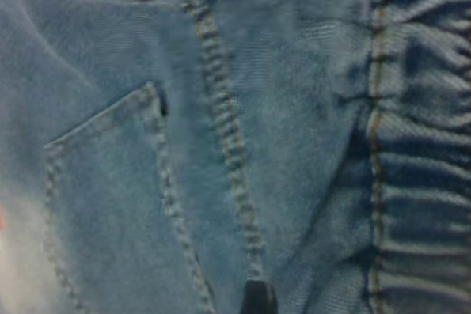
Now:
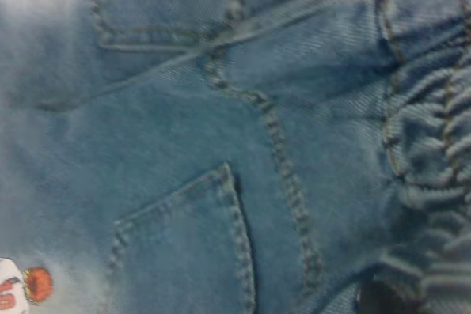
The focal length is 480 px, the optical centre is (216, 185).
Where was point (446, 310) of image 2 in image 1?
on the gripper
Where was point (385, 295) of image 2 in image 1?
on the gripper
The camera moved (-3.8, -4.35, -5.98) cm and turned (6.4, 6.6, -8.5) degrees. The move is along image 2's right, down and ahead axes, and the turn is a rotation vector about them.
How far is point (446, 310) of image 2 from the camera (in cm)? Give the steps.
Same point in image 1: it moves with the camera, so can't triangulate
Depth by eye ≈ 11.6 cm
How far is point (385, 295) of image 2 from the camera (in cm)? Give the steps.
Same point in image 1: it moves with the camera, so can't triangulate
Depth by eye ≈ 11.4 cm
